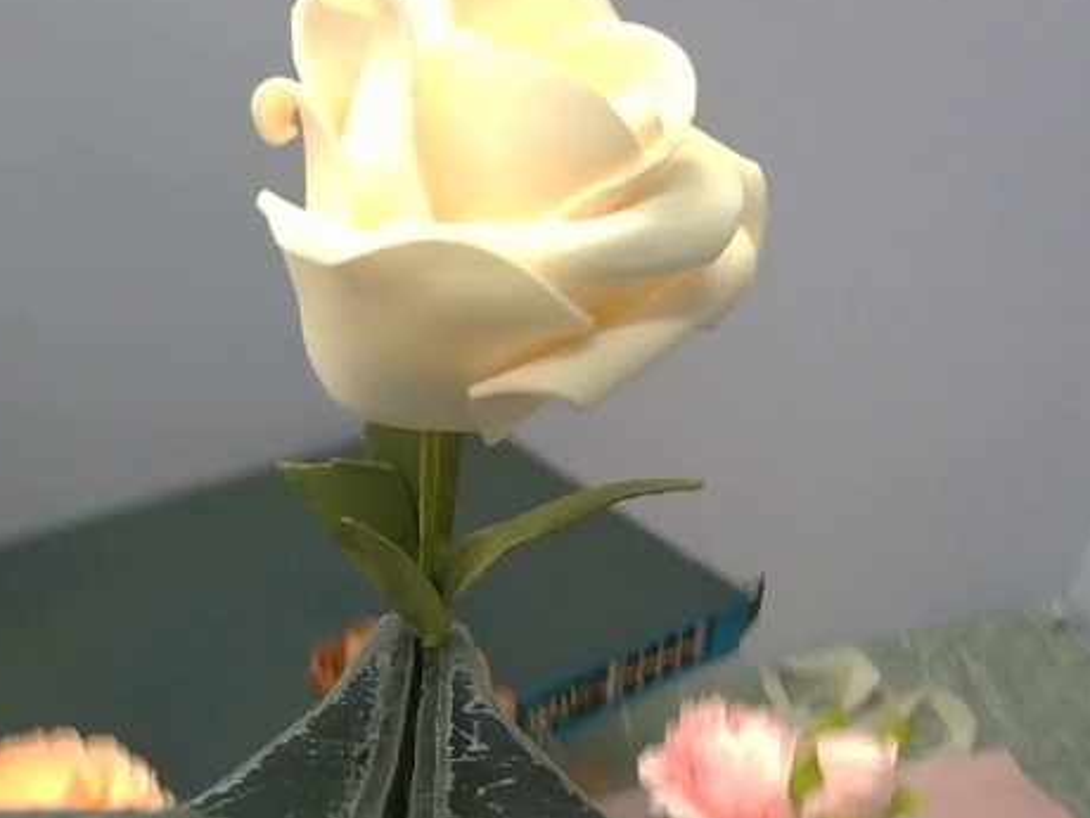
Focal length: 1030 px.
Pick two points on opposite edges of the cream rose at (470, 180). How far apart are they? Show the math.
True size: about 3.9 cm
Edge pixels: (279, 244), (692, 106)
Size in pixels = sqrt((692 - 279)^2 + (244 - 106)^2) = 435 px
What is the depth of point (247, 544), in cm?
62.0
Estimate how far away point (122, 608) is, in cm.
56.3
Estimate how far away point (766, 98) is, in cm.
70.9
